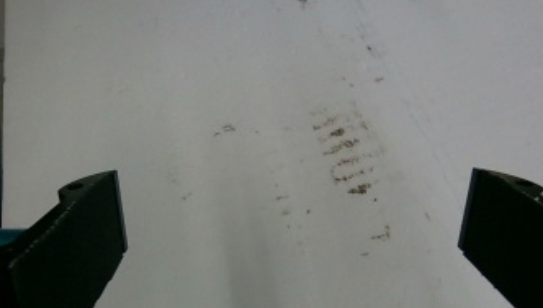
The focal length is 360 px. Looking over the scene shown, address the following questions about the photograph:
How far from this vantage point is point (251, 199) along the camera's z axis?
0.794 feet

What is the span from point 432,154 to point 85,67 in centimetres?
27.7

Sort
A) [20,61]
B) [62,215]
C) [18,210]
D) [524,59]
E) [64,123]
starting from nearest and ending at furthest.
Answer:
[62,215] → [18,210] → [64,123] → [20,61] → [524,59]

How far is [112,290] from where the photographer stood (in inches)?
8.38

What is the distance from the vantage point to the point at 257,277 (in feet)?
0.72

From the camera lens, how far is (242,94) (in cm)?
27.7

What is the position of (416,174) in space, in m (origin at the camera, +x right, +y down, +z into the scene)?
(0.102, 0.015, 0.256)

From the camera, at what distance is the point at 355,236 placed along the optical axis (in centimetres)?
23.5

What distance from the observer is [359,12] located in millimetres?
318

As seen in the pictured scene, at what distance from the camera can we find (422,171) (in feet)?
0.84

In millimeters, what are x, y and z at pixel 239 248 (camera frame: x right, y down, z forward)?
(-21, 61, 228)

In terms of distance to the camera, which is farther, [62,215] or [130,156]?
[130,156]

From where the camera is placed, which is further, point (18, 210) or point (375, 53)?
point (375, 53)

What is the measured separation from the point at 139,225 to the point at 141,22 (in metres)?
0.18

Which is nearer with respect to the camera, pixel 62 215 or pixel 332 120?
pixel 62 215

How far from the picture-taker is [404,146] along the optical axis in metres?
0.27

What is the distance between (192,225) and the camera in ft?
0.76

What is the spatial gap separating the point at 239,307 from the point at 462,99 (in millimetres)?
228

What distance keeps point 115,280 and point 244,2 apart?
24.8 centimetres

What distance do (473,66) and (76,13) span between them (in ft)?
1.12

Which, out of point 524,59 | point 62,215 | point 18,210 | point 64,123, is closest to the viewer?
point 62,215

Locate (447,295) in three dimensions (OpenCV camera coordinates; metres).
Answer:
(0.108, 0.088, 0.223)

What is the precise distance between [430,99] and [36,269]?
284 mm
